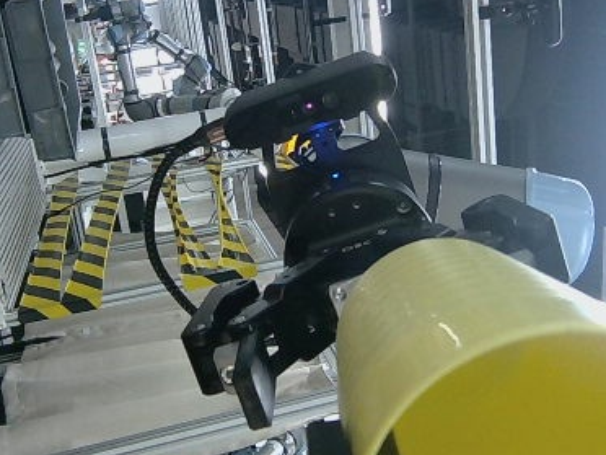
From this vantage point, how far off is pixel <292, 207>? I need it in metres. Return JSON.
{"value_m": 0.358}
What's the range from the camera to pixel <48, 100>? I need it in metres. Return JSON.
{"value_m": 1.811}
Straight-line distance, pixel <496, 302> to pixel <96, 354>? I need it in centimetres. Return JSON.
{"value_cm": 277.8}
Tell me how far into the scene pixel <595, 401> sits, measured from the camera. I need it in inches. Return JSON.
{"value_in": 6.8}
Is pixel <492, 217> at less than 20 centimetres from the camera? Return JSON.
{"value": false}
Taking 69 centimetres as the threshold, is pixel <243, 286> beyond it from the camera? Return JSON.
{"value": false}
